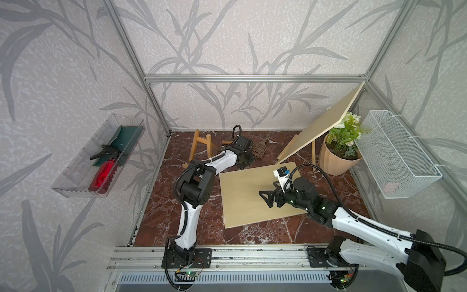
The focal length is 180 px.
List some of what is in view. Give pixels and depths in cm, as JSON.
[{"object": "green white-flowered plant", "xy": [345, 135], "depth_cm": 84.0}, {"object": "beige ribbed flower pot", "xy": [329, 163], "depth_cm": 93.2}]
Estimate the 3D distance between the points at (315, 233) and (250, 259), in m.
0.312
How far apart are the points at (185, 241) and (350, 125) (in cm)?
84.1
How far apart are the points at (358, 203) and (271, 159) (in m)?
0.499
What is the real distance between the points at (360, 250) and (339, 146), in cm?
51.1
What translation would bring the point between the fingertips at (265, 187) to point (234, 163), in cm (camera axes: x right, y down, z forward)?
-13.2, -10.5, -2.2
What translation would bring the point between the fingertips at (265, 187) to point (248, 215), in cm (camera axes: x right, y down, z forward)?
-7.4, 15.6, 8.6
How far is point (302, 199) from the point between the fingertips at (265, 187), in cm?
19.4
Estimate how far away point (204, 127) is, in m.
1.252
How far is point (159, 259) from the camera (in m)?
0.760
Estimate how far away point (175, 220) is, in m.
0.858
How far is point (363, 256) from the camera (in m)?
0.561
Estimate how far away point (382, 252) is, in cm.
52.8
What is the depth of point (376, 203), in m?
0.926
